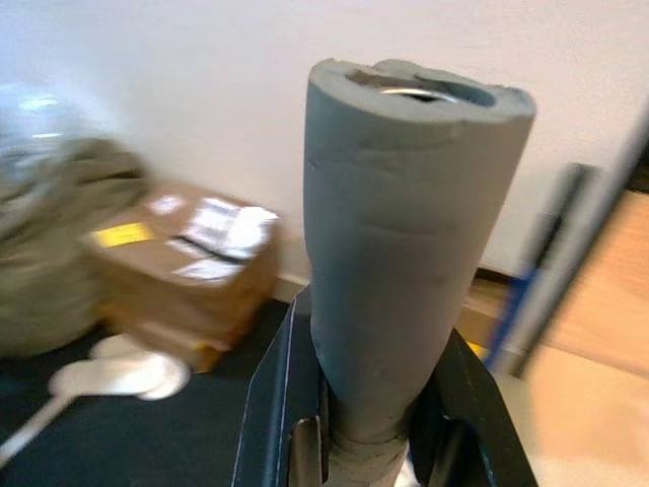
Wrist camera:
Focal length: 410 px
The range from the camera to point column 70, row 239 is 94.7 cm.
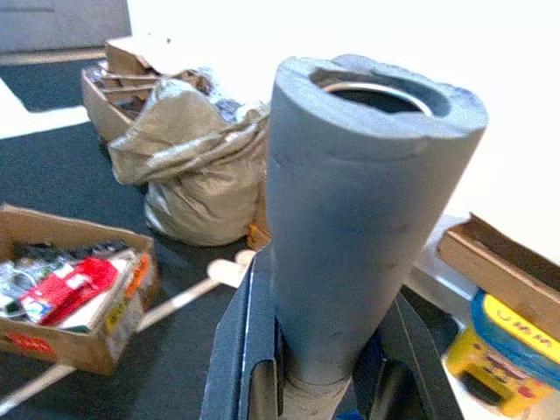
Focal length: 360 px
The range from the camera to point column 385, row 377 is 6.8 cm.
